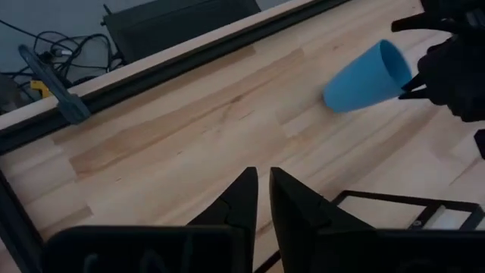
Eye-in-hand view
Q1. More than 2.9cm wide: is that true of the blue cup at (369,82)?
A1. Yep

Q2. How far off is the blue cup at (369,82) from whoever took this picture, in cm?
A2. Approximately 31.7cm

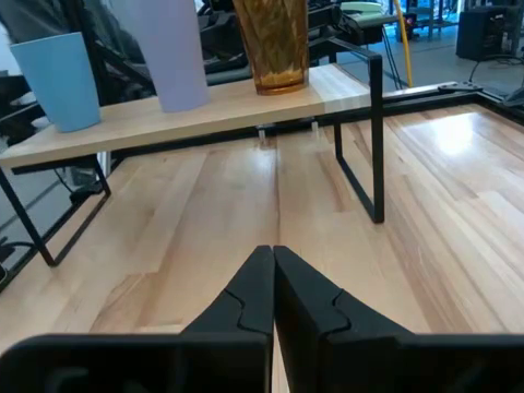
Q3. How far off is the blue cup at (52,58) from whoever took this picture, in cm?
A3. Approximately 37.3cm

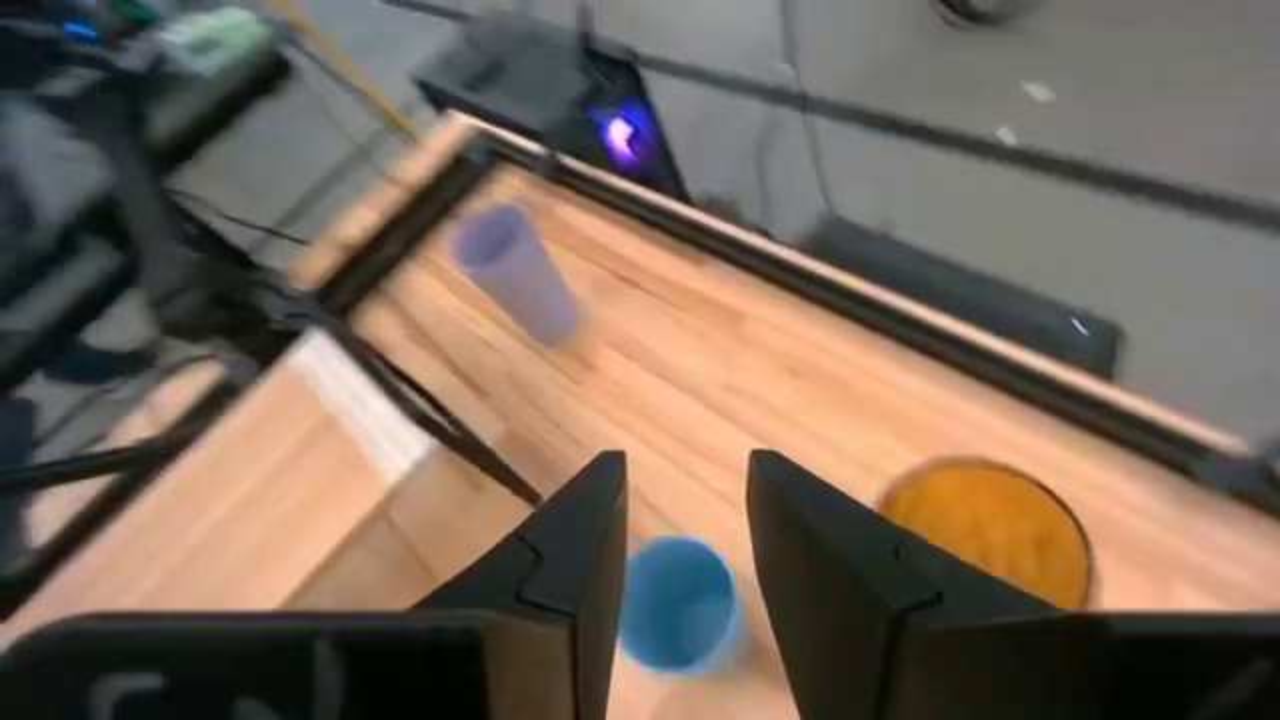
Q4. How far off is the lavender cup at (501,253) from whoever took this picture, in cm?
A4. Approximately 58.7cm

